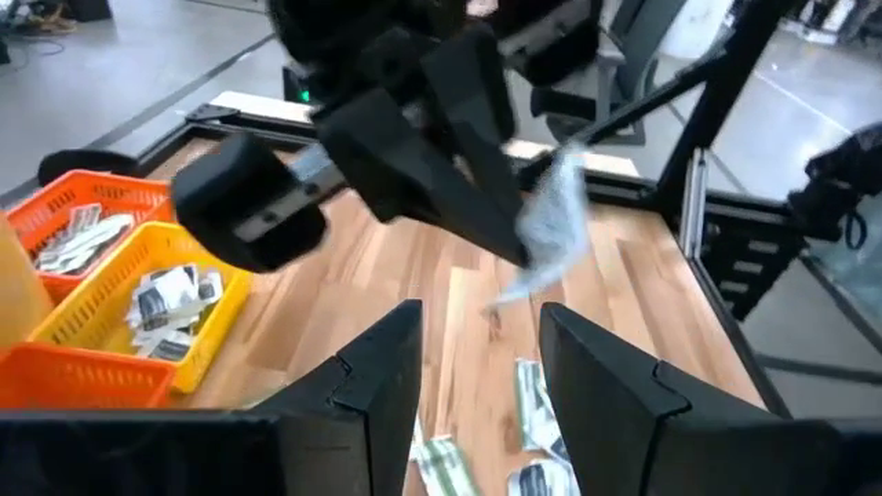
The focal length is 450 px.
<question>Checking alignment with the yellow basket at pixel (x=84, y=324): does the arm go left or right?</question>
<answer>Left</answer>
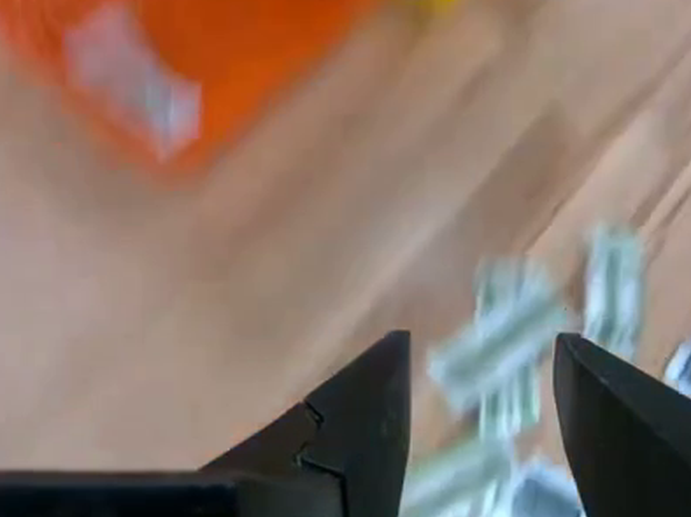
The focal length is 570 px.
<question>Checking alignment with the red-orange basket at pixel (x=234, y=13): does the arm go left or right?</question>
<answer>Left</answer>
